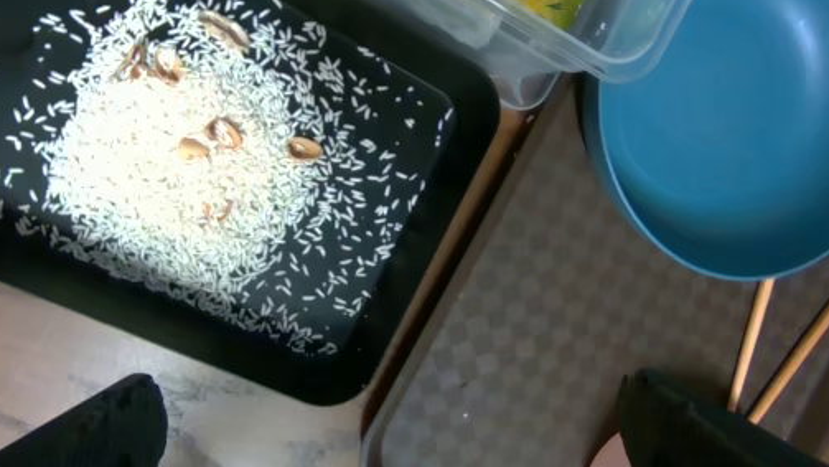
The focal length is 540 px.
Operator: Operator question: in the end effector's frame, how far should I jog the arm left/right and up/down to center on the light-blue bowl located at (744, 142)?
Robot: Right: 0.228 m; down: 0.038 m
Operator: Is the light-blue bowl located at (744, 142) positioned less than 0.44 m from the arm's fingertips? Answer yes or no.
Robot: Yes
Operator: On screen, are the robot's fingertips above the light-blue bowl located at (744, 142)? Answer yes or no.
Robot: No
